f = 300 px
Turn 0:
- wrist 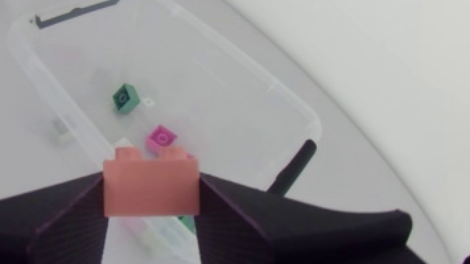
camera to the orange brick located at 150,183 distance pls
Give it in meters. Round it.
0.09
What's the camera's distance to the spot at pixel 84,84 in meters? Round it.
0.37
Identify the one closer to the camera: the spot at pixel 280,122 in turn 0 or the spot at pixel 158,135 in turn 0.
spot at pixel 280,122 in turn 0
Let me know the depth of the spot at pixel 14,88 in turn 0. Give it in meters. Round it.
0.36
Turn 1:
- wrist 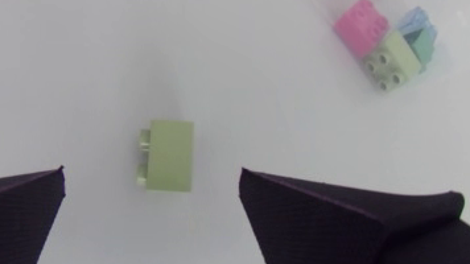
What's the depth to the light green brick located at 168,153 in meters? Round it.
0.13
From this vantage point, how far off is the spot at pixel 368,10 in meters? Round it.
0.19
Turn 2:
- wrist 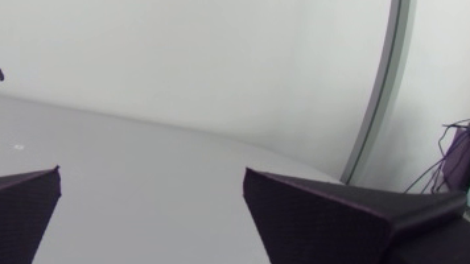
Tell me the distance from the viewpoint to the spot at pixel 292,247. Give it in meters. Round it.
0.08
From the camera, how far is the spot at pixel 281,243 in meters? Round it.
0.09
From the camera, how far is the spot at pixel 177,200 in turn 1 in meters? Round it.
0.15
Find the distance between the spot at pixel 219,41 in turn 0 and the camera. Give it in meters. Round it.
0.32
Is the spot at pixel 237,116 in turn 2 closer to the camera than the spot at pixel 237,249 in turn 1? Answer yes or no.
no
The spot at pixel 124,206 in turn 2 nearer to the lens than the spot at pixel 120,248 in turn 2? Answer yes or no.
no
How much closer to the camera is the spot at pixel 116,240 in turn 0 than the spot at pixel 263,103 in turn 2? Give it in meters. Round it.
0.54
